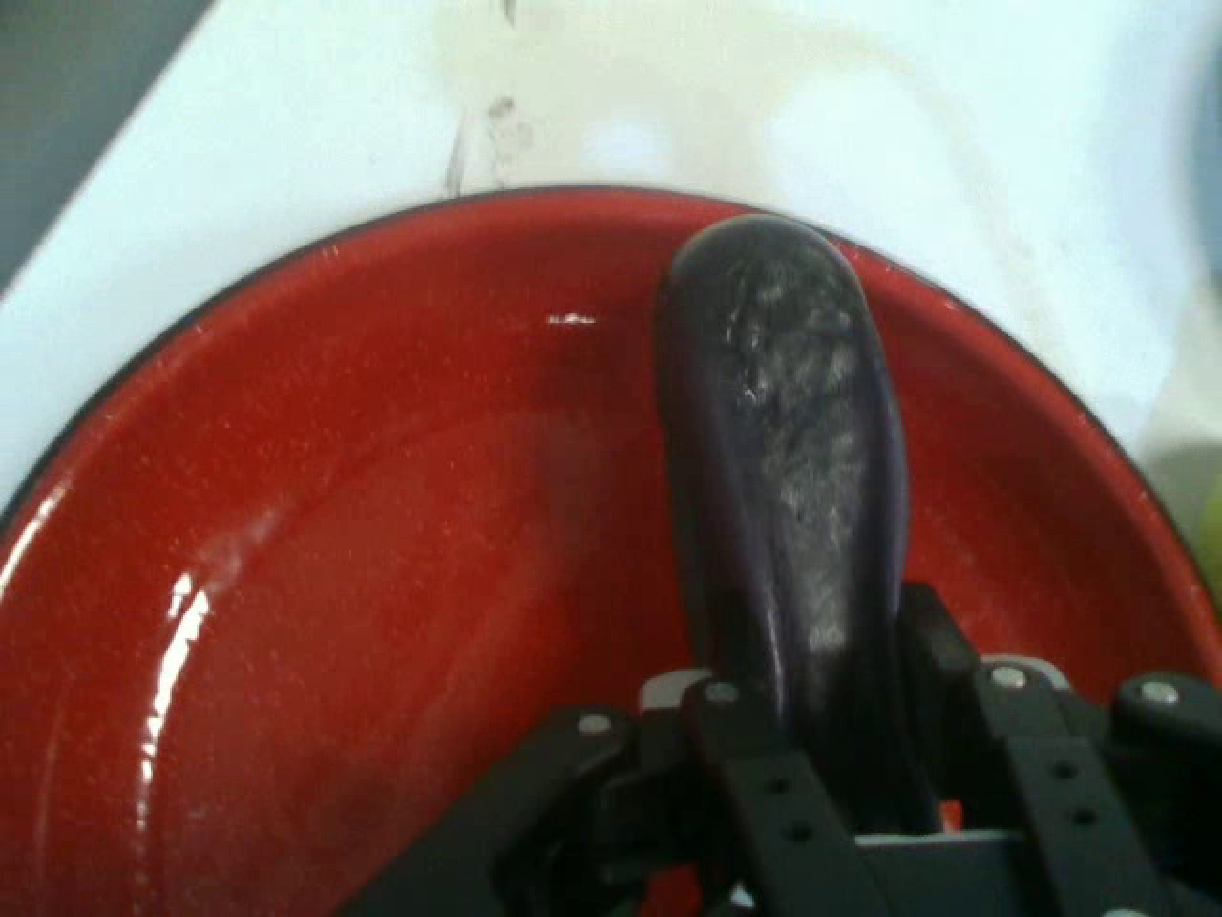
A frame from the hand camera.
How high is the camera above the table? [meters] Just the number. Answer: 0.241
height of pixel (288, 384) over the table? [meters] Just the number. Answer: 0.020
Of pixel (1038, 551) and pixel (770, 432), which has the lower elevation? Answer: pixel (1038, 551)
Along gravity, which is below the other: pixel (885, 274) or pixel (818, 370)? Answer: pixel (885, 274)
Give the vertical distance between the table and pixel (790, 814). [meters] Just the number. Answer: 0.132
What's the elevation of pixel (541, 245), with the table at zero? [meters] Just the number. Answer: 0.029
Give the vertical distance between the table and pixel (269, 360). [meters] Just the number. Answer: 0.026
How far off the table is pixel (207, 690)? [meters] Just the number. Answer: 0.000
